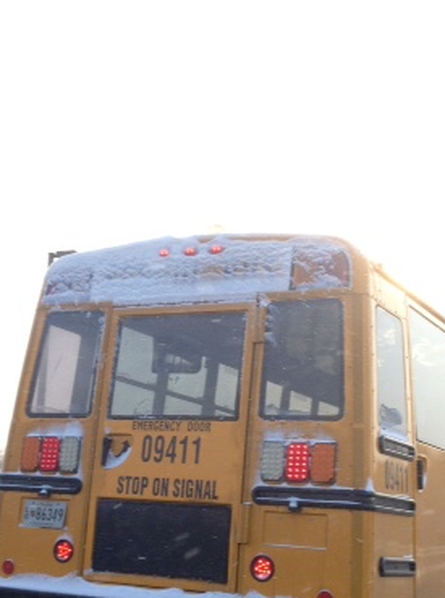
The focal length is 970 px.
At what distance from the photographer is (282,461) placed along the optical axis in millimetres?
5347

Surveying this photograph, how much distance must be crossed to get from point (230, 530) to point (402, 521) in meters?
0.97

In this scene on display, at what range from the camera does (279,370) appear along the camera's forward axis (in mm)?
5622

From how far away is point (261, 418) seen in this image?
5511mm

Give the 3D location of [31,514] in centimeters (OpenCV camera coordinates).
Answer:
(-117, 132, 592)

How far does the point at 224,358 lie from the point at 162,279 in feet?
2.34

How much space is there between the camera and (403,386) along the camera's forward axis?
19.0ft

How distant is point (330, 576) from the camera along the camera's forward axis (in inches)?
197

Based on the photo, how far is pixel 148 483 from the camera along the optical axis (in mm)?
5667

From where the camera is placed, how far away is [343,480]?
5111mm

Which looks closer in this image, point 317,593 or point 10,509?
point 317,593

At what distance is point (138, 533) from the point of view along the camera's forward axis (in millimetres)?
5613

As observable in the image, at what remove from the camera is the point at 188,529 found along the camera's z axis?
18.0 ft

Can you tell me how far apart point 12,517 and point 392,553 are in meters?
2.34

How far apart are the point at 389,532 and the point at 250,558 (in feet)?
2.51

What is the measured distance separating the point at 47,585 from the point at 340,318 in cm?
234

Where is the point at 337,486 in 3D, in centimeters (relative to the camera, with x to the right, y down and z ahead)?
(61, 99, 511)

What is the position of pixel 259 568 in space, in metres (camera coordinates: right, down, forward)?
(0.20, 1.46, 5.22)

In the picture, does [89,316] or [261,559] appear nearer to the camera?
[261,559]

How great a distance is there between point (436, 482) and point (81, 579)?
7.38 feet
